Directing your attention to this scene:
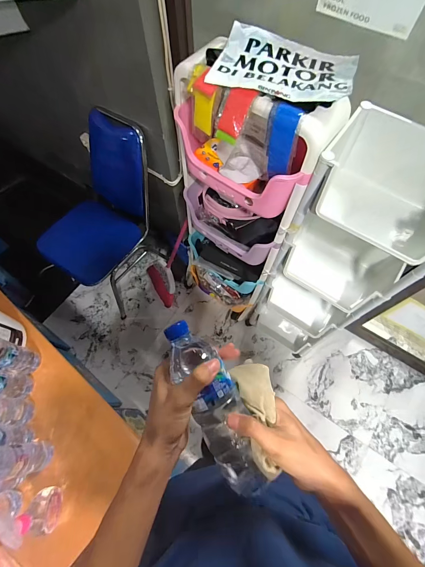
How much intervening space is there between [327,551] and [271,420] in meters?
0.196

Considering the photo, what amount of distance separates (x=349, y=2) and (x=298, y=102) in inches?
11.49

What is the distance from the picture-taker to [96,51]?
99.5 cm

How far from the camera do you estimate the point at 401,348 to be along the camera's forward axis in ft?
5.451

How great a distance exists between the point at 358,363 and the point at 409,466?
543 mm

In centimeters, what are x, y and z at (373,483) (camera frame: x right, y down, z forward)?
(82.2, 101.7, 142.6)

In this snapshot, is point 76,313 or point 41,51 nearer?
point 41,51

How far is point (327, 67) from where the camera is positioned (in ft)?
2.061

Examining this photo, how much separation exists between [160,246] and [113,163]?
2.124 feet

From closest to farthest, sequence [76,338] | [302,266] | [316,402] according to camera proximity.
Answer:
[302,266], [316,402], [76,338]

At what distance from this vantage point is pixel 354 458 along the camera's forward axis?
57.40 inches

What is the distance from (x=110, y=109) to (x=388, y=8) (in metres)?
1.028

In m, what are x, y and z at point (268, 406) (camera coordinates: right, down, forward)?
(0.071, 0.155, 0.353)

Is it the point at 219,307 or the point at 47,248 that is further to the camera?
the point at 219,307

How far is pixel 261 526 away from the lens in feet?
1.234

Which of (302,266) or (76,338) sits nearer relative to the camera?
(302,266)

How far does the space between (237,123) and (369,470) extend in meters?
1.732

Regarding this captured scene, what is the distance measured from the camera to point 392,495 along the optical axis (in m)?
1.396

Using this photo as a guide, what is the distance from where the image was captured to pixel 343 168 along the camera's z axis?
782mm

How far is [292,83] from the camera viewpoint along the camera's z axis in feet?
1.932

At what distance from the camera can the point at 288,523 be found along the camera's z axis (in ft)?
1.312

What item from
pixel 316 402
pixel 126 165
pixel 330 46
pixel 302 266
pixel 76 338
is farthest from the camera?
pixel 76 338

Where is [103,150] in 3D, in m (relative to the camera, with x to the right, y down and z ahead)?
(-0.526, -0.641, 1.346)
